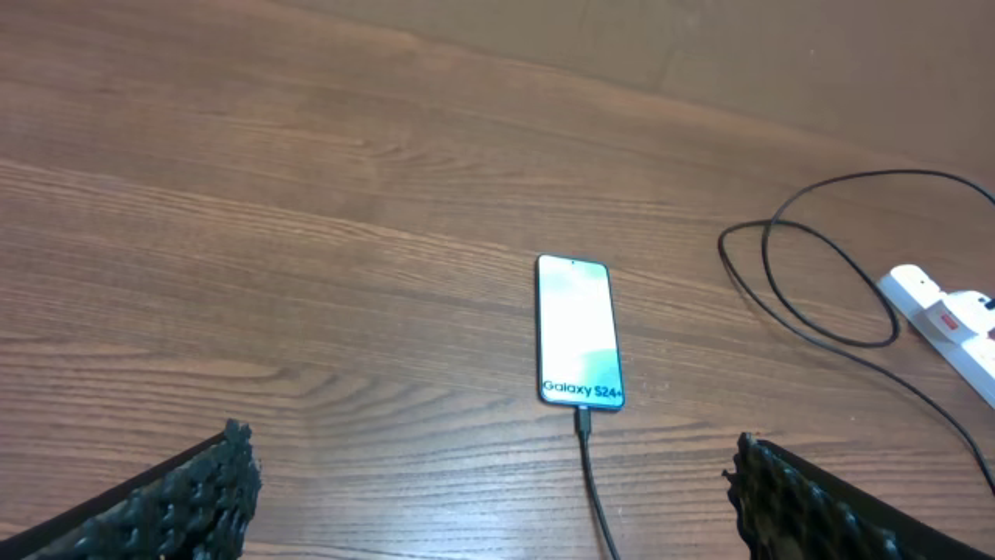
The phone at (579, 339), left or right of the fingertips, and how much?
Options: 2.8in to the right | 2.8in to the left
2.8in to the right
What's the camera depth reading for the phone at (579, 339)?
Options: 26.5in | 38.9in | 18.0in
18.0in
